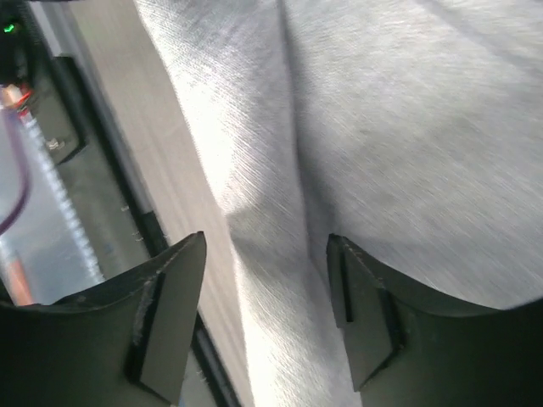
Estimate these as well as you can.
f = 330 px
What distance separates the surface at (64, 108) from the camera? A rough figure will do. Tell me briefly.
11 inches or so.
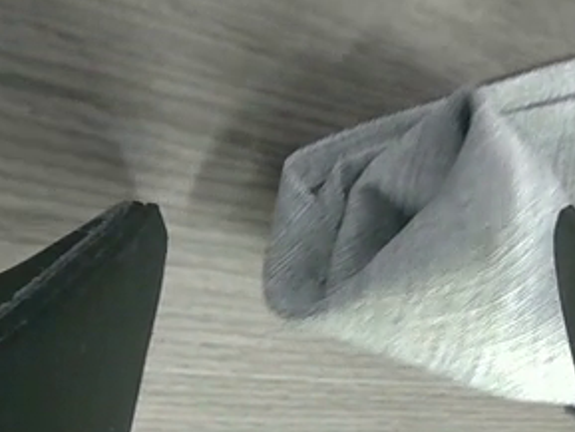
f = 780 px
What distance separates the surface at (303, 114) from the camera? A rough figure will do. Tell me briefly.
7 inches or so.
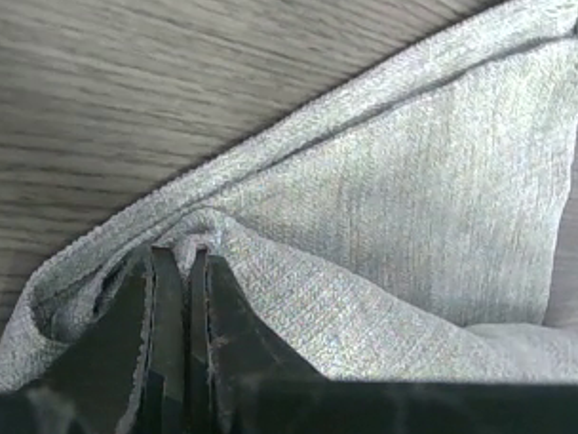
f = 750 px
What distance separates the surface at (445, 101) from the camera? A rough figure will do. Tell me briefly.
8 inches or so.
